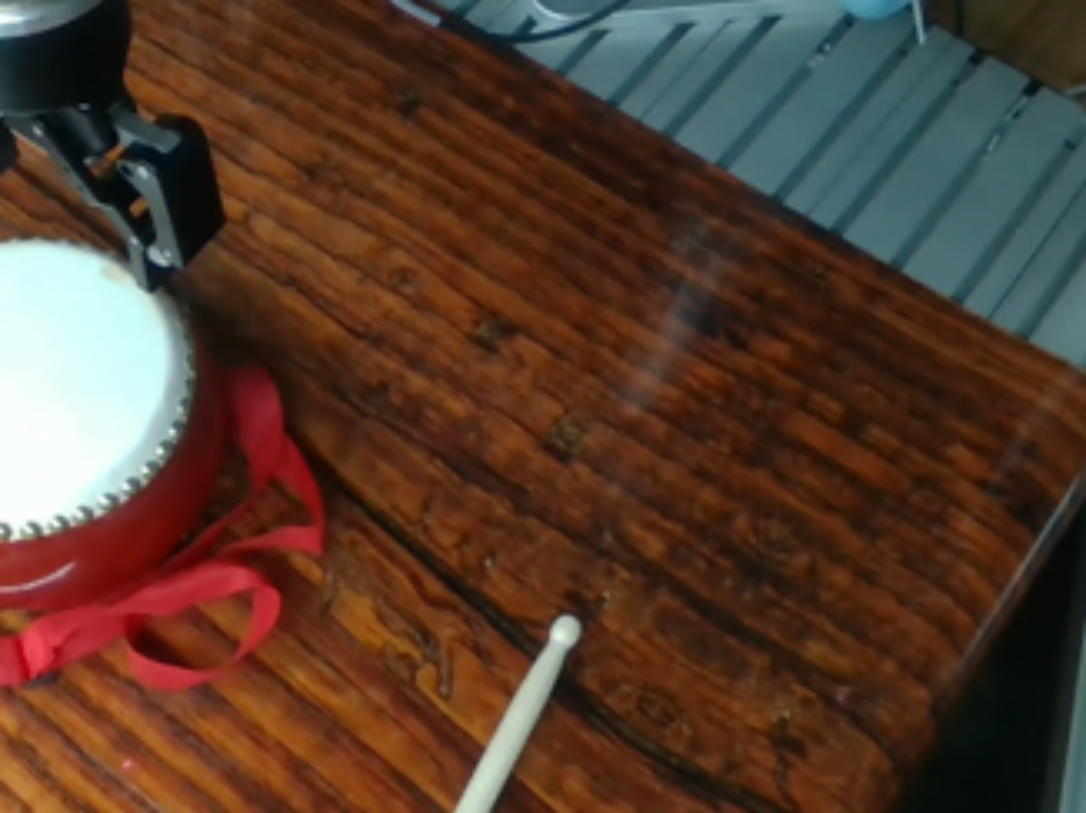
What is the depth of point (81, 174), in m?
0.571
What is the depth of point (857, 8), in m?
0.895
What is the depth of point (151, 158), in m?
0.539
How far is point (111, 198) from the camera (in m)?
0.579
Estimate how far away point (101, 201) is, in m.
0.576
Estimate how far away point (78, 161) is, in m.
0.569
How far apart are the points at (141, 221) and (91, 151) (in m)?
0.036
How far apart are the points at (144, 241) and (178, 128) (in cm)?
6.0
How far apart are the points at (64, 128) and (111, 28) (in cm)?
5.0
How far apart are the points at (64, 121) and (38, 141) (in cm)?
1.4
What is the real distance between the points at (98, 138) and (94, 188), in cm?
2.6
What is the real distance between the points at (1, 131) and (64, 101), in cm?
12.3
